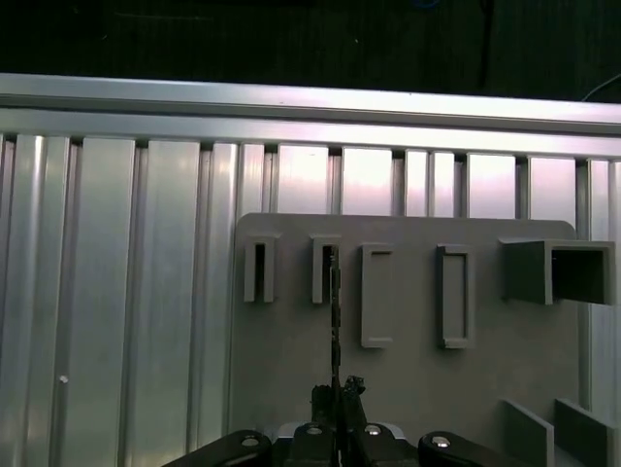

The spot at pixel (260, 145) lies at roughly 23.3 cm from the camera.
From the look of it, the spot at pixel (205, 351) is 22.8 cm from the camera.
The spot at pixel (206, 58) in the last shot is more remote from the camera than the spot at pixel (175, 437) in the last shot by 81.9 cm.
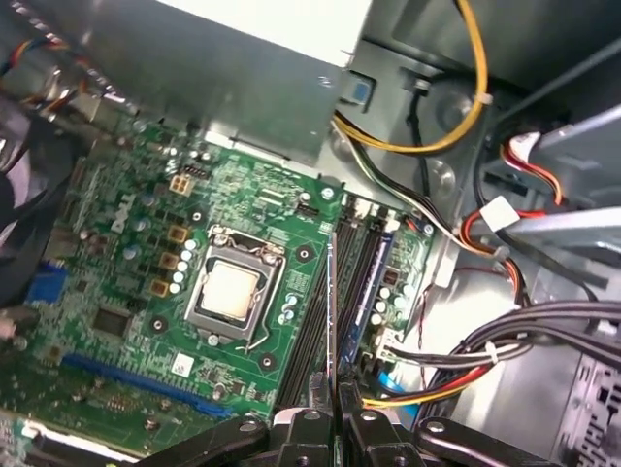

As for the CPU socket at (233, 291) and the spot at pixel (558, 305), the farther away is the CPU socket at (233, 291).
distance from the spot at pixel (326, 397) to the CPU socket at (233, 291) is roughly 13.4 cm
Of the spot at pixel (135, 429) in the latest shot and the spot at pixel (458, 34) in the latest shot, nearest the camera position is the spot at pixel (135, 429) in the latest shot.
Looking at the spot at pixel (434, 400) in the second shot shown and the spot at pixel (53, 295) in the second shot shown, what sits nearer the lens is the spot at pixel (434, 400) in the second shot shown.
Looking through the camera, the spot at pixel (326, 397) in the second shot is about 12.8 cm away.
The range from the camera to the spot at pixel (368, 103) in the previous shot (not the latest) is 23.6 cm.
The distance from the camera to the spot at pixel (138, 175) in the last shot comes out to 25.4 cm.
